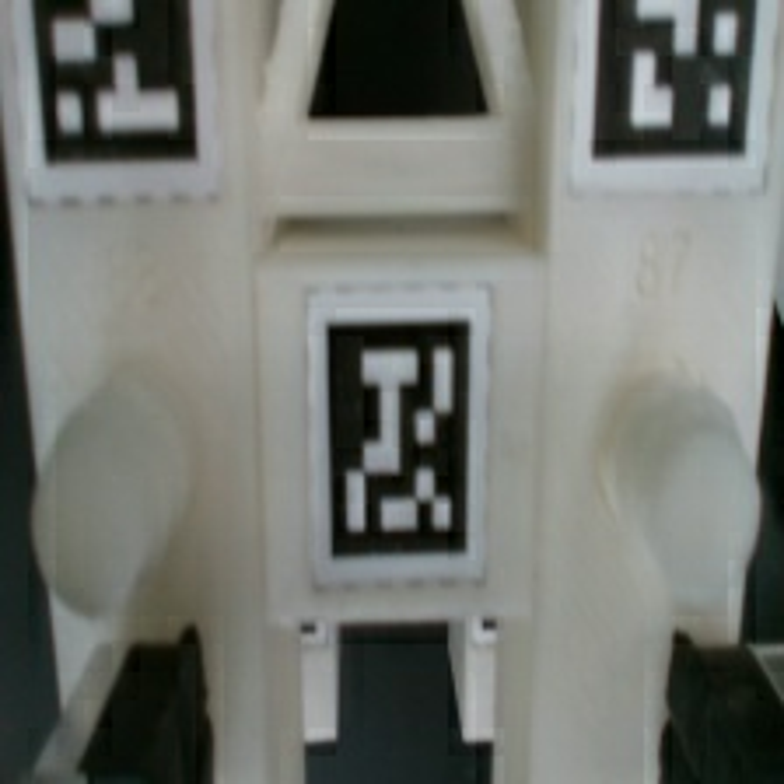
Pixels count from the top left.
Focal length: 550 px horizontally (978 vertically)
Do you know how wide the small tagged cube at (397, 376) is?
0.025 metres
